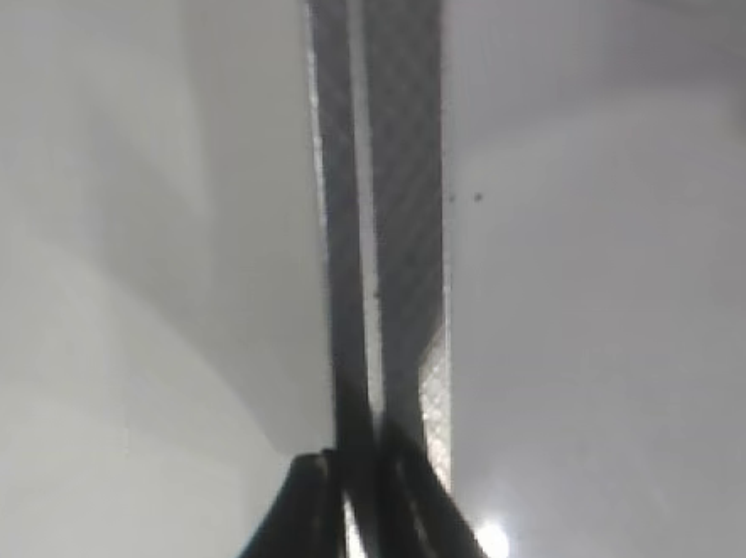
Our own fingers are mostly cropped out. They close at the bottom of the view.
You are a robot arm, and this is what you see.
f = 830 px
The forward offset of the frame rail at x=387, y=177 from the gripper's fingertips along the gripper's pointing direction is 1.0 cm.
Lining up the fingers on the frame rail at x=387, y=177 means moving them 0.3 cm to the right and 5.1 cm up.
